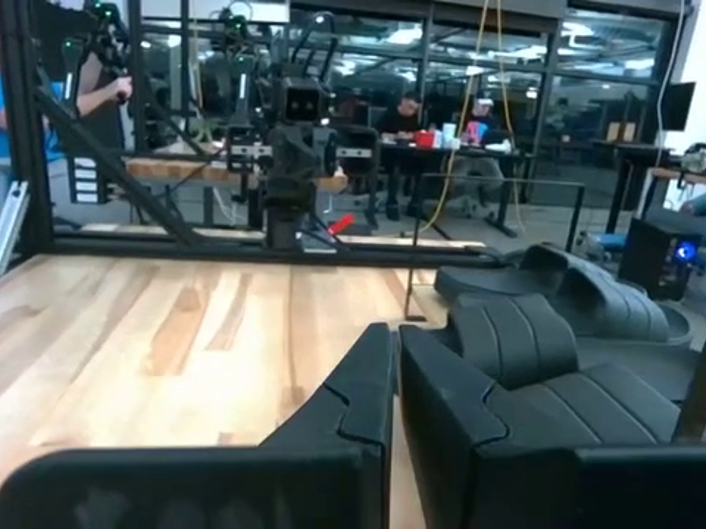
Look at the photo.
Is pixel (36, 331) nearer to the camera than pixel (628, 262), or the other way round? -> pixel (36, 331)
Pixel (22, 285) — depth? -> 59.6 cm
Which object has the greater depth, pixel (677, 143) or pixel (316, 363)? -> pixel (677, 143)
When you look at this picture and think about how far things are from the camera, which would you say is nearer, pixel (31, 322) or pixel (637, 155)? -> pixel (31, 322)
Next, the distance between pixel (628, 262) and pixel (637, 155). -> 91.8 cm
